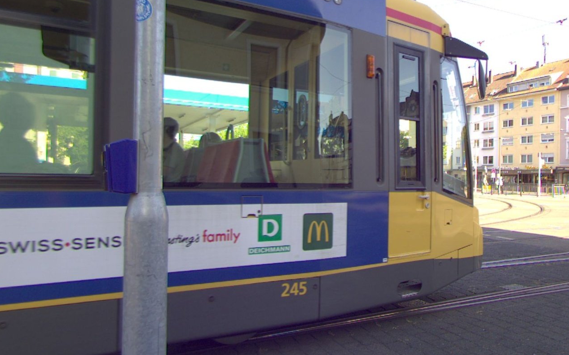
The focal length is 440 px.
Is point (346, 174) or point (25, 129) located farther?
point (346, 174)

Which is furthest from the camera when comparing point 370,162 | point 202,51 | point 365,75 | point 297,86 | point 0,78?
point 202,51

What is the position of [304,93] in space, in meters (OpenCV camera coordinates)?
(0.16, -0.61, 3.32)

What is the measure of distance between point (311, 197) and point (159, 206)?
3.62 ft

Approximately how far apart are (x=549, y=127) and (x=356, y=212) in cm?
6841

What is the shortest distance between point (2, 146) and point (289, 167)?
6.67ft

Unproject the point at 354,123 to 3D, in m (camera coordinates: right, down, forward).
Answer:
(0.59, -0.43, 3.65)

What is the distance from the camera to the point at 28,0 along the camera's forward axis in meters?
2.68

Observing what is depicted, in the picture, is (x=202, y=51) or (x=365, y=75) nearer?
(x=365, y=75)

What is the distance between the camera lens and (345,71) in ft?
11.9

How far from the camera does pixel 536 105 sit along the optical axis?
6205cm

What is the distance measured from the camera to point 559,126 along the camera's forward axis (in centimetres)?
5872

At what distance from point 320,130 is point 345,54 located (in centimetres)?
68

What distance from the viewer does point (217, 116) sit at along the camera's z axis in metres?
5.66

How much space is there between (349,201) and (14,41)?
2.42m

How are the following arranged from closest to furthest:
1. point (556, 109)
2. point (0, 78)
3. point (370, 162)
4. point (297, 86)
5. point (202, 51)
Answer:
point (0, 78) < point (297, 86) < point (370, 162) < point (202, 51) < point (556, 109)

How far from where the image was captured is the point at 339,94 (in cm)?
360

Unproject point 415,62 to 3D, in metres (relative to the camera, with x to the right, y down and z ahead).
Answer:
(1.33, -1.13, 4.35)

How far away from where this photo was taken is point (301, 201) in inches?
132

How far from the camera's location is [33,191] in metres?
2.67

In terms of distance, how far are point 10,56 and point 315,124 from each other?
1938mm

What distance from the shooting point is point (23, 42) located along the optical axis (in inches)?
105

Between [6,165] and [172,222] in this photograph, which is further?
[172,222]
